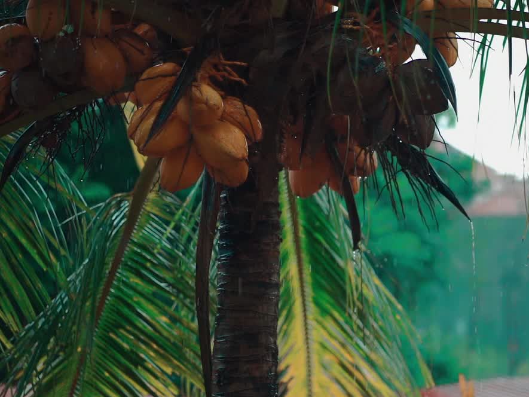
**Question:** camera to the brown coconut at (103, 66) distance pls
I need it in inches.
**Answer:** 175.4

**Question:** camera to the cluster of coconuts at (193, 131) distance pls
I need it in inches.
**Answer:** 167.6

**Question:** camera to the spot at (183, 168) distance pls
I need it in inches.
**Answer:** 170.1

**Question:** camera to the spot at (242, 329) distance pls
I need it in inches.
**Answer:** 191.0

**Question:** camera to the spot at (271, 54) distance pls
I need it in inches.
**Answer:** 174.4

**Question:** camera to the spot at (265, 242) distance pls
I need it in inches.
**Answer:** 192.9

